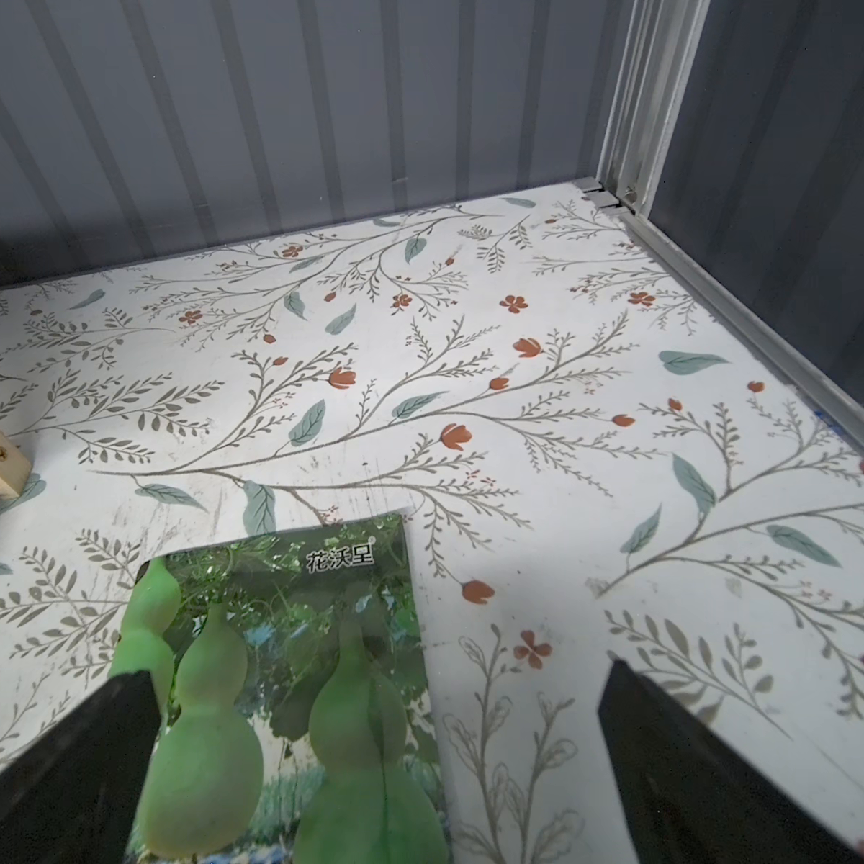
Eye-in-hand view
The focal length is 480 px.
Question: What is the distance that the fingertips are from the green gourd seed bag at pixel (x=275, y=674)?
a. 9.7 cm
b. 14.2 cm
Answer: a. 9.7 cm

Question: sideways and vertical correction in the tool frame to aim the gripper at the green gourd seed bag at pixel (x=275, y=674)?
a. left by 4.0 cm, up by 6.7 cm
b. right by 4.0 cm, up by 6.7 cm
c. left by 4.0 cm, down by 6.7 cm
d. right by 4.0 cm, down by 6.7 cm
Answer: c. left by 4.0 cm, down by 6.7 cm

